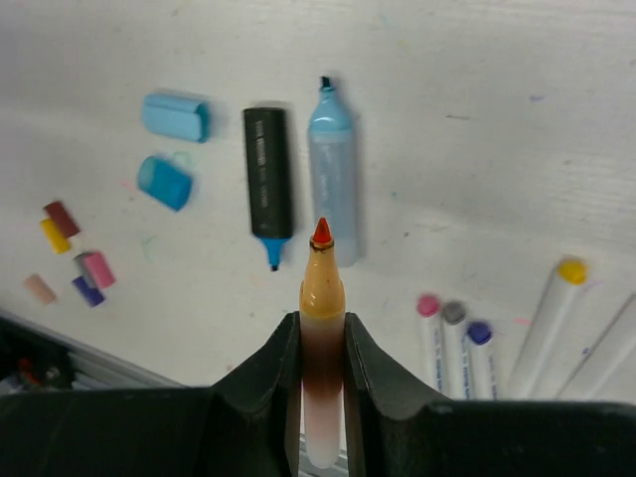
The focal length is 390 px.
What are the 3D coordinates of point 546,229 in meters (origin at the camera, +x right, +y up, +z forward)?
(0.106, 0.008, 0.187)

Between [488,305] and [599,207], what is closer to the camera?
[599,207]

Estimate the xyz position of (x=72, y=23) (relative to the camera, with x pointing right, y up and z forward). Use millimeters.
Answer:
(-156, 136, 237)

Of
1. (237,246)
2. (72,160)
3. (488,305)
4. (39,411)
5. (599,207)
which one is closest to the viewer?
(39,411)

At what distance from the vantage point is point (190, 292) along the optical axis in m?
0.307

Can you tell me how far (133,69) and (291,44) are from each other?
4.25 inches

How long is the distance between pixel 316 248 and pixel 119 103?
0.210 m

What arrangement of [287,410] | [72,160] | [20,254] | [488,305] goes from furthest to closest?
[20,254] → [72,160] → [488,305] → [287,410]

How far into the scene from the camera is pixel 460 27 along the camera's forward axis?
0.164m

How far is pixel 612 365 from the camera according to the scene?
0.660 feet

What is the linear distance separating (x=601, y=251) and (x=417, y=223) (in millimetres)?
87

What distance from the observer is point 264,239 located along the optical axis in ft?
0.773

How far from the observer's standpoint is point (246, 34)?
0.656ft

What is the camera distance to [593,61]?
6.01 inches

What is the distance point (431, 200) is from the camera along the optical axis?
7.96 inches

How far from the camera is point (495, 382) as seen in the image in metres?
0.234

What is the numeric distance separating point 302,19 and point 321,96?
0.123 ft

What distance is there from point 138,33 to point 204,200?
103 mm

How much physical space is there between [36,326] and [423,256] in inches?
17.53

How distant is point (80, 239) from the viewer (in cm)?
33.1

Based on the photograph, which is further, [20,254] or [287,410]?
[20,254]

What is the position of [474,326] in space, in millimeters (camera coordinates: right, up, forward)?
(84, -46, 220)
